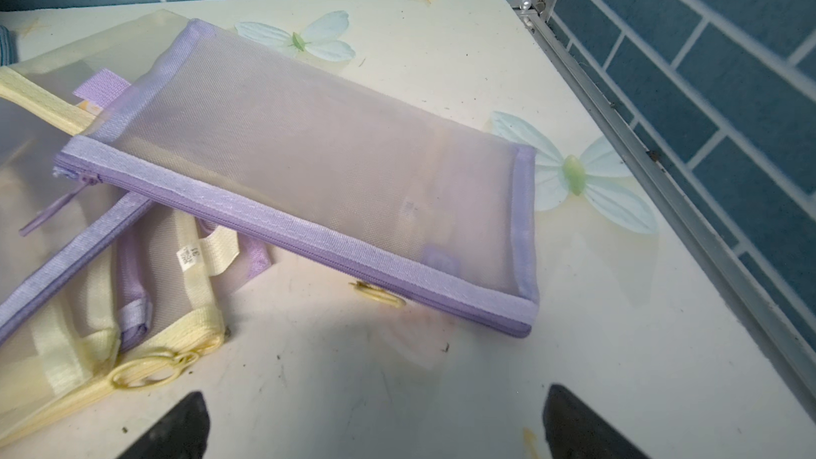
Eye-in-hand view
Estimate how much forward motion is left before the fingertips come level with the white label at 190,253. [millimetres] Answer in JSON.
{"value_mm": 78}
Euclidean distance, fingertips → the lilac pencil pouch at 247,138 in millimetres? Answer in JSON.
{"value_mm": 137}
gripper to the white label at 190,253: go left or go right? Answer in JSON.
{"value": "left"}
